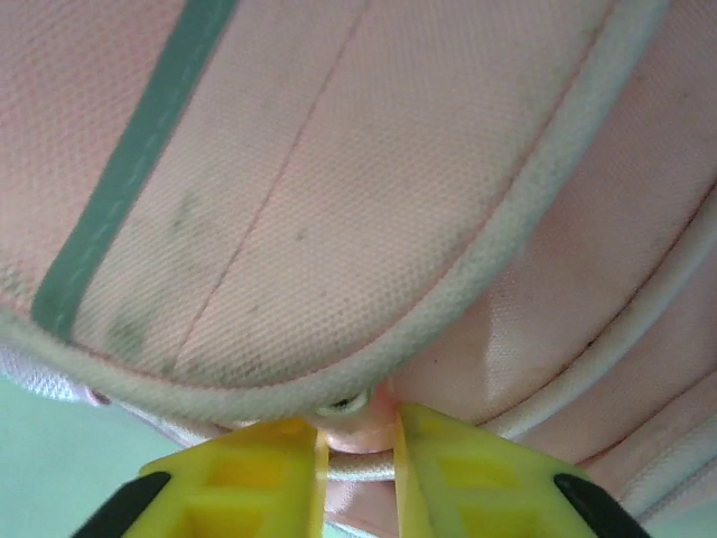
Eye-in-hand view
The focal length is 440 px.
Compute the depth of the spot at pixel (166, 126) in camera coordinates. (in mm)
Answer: 72
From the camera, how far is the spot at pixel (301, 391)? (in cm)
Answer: 6.5
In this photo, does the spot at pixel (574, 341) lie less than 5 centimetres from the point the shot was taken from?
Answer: nope
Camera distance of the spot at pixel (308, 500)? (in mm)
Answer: 68
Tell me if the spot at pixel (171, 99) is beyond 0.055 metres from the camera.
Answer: yep
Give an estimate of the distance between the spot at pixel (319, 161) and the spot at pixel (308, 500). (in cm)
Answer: 5.2
